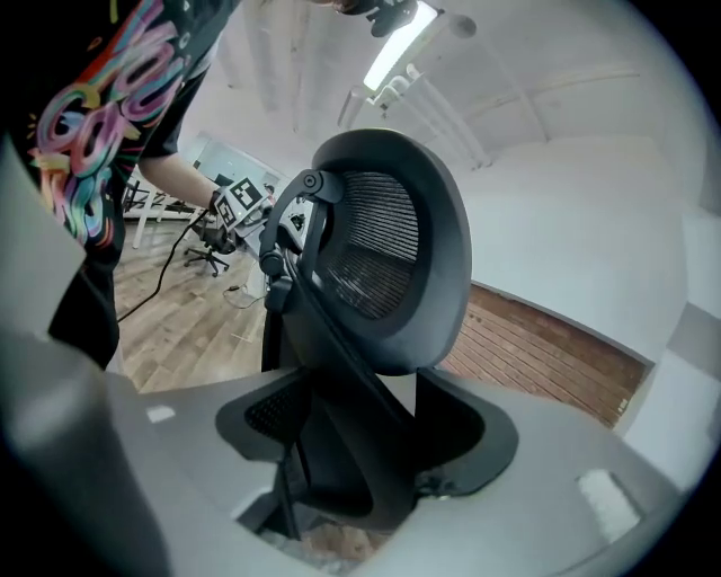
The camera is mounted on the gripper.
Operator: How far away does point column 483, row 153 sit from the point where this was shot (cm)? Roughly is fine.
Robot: 120 cm, roughly.
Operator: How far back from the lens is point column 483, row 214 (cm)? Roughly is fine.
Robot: It's roughly 117 cm from the lens.
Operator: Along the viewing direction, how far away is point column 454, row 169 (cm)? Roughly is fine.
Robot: That's 175 cm.
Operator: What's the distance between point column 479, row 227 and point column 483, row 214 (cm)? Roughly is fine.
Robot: Roughly 13 cm.
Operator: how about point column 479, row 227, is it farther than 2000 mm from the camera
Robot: no
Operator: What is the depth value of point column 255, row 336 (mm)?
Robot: It's about 1333 mm away.
